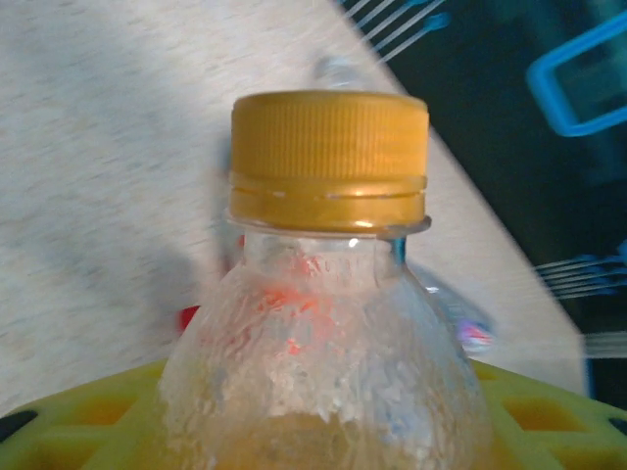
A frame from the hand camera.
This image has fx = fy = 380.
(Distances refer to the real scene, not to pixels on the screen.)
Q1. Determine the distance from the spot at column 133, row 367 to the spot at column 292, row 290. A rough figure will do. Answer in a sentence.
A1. My estimate is 19 centimeters.

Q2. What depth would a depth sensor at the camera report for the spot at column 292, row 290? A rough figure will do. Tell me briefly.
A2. 7 centimeters.

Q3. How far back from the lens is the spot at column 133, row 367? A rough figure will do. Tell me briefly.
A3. Roughly 21 centimeters from the viewpoint.

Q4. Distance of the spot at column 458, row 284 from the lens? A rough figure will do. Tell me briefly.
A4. Close to 50 centimeters.

